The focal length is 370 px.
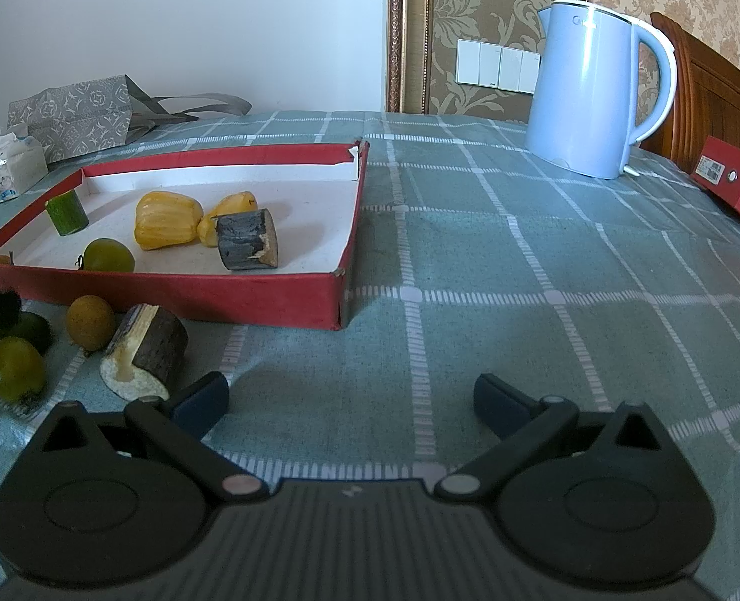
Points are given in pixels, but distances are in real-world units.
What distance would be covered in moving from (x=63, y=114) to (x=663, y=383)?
77.5 centimetres

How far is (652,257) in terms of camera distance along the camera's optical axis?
0.255 meters

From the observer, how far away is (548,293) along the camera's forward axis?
0.697ft

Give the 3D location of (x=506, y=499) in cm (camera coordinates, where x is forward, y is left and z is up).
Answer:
(5.2, -2.2, -3.2)

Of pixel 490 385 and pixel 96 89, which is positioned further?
pixel 96 89

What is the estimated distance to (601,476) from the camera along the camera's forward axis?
53 mm

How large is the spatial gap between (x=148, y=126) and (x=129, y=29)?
356 millimetres

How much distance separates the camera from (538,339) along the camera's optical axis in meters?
0.182

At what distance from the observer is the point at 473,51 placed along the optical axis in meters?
0.563

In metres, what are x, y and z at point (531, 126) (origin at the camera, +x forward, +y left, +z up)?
(0.439, -0.225, 0.236)

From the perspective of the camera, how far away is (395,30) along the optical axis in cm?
53.1

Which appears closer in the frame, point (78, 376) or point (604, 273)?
point (78, 376)

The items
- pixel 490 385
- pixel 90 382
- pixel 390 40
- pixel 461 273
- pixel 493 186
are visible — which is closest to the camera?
pixel 490 385

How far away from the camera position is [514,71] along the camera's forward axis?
0.585 m

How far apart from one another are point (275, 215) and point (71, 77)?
2.907 feet

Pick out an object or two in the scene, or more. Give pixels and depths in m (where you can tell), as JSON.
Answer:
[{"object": "red tray", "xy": [337, 290], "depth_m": 0.169}, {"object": "green tomato", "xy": [108, 256], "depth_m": 0.182}, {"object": "red box", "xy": [733, 180]}, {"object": "blue kettle", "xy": [593, 85], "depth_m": 0.344}, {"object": "tissue box", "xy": [2, 170]}, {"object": "brown longan", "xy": [90, 323], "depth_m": 0.151}]

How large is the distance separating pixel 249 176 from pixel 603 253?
0.310m

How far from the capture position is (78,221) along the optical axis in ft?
0.816
